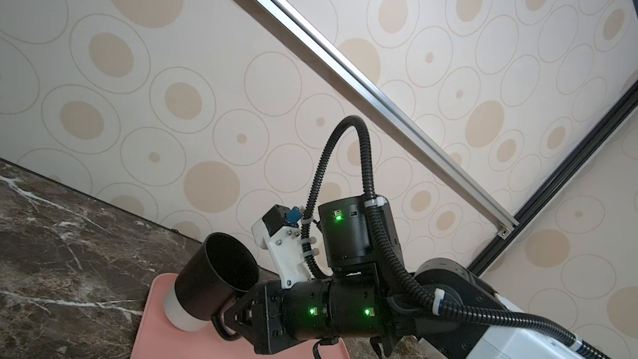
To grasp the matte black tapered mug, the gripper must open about 0.07 m.
